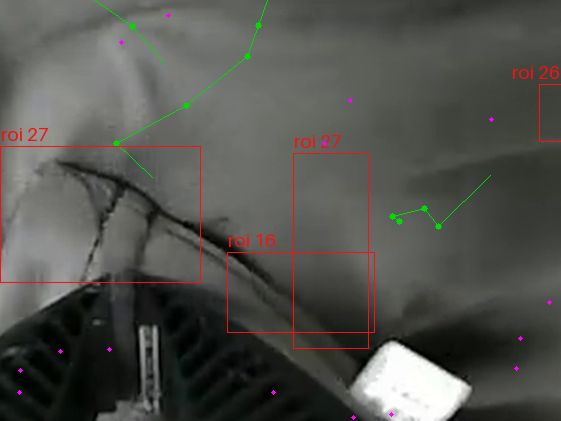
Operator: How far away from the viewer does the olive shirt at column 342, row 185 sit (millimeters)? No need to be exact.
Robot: 137
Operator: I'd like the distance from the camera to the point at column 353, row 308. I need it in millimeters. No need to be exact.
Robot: 144
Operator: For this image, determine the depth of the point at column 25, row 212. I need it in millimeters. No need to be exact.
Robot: 131
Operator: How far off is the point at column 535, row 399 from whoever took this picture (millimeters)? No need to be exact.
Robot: 155
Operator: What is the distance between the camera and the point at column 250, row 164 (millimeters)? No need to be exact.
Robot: 135
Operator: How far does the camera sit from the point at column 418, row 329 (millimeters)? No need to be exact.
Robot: 147
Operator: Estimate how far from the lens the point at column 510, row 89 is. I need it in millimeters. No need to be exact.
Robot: 135
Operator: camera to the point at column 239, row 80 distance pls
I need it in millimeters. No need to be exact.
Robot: 130
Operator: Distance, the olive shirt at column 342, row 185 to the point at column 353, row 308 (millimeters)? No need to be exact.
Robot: 21
